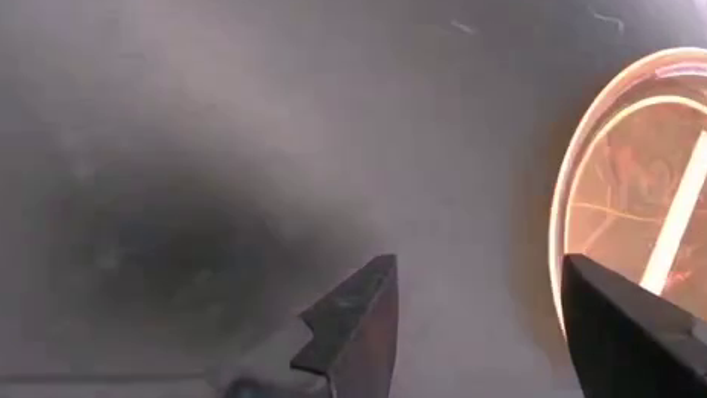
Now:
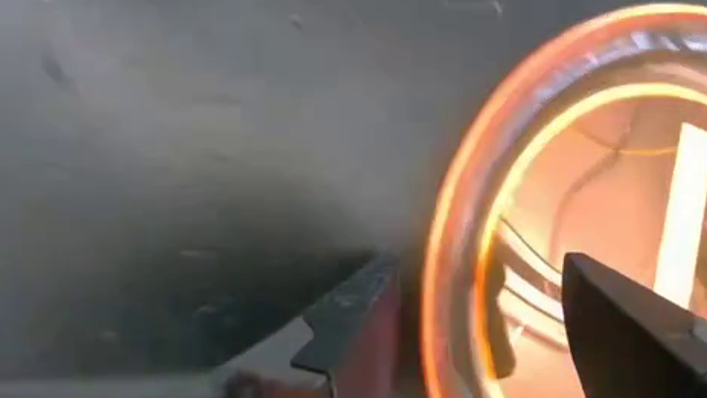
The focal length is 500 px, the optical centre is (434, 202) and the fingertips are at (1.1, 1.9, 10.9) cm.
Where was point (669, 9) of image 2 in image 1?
out of view
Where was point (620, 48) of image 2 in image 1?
[683, 70]
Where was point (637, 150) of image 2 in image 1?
[676, 138]
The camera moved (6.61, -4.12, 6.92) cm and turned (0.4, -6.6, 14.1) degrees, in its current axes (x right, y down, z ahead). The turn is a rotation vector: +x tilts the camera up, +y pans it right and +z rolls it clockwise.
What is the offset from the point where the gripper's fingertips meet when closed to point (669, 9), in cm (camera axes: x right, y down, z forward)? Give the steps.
Same point in image 1: out of view, so can't triangulate
Estimated depth ≈ 14.7 cm
Right of the camera = (x - centre x) * depth / focal length = (669 - 434) * 14.7 / 500 = 6.9 cm
Down from the camera = (y - centre y) * depth / focal length = (9 - 202) * 14.7 / 500 = -5.7 cm
Offset = (right, down, depth) - fingertips = (6.9, -5.7, 14.7) - (1.1, 1.9, 10.9) = (5.8, -7.6, 3.8) cm
Between the fingers? no
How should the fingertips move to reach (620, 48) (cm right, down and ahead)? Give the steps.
Same point in image 1: (683, 70)
Lens distortion: small
Corrected for the turn = (683, 70) rotated by (-0.4, 6.6, -14.1) degrees = (715, -2)
Disparity in x = 715 - 620 = 95 px
Pixels from centre = 715 - 434 = 281 px
Depth = (focal length * move right - pixels from centre * move ahead) / disparity = (500 * 6.61 - 281 * 6.92) / 95 = (3305 - 1944.52) / 95 = 1360.48 / 95 = 14.3 cm
Right of the camera = (x - centre x) * depth / focal length = (620 - 434) * 14.3 / 500 = 5.3 cm
Down from the camera = (y - centre y) * depth / focal length = (48 - 202) * 14.3 / 500 = -4.4 cm
Offset = (right, down, depth) - fingertips = (5.3, -4.4, 14.3) - (1.1, 1.9, 10.9) = (4.2, -6.3, 3.4) cm
Between the fingers? no
